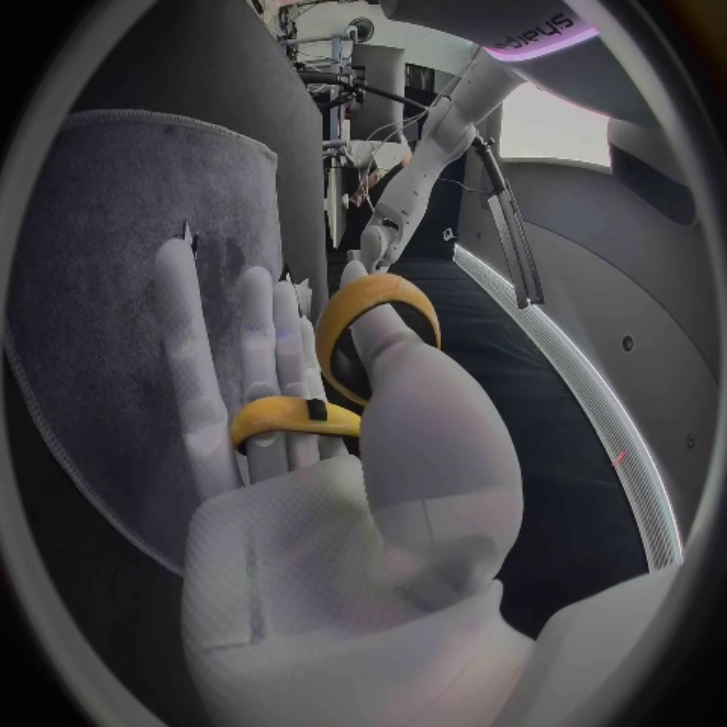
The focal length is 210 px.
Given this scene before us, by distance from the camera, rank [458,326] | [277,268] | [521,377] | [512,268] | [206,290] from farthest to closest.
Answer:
[458,326]
[521,377]
[512,268]
[277,268]
[206,290]

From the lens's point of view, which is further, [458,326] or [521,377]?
[458,326]

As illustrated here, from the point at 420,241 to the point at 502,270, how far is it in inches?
48.77

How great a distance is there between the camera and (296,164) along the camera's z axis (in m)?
0.33

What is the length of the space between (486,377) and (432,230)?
2.20 m

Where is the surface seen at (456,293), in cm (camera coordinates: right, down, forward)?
(107.6, -61.2, 203.3)

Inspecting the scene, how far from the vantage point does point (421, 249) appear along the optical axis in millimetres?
2775

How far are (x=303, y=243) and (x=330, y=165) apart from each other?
1.34 meters

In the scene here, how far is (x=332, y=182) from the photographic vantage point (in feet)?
4.22

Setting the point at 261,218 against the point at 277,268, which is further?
the point at 277,268

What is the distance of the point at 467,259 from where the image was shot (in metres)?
2.48

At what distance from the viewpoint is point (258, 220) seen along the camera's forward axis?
21.5cm

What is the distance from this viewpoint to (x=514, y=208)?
52.9 centimetres

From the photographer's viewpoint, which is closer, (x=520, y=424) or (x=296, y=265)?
(x=296, y=265)

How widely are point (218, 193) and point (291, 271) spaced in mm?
234

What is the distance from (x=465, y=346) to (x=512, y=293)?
101.6 centimetres

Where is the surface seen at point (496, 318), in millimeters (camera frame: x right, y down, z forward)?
(1370, -351, 1741)

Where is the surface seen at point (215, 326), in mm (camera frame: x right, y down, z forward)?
(-128, -26, 156)

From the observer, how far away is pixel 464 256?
99.83 inches

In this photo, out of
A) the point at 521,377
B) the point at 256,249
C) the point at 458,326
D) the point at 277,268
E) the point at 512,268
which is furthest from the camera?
the point at 458,326

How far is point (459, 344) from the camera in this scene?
140.5 centimetres

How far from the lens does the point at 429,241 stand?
2715 millimetres

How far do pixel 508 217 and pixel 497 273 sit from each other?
1.82 meters
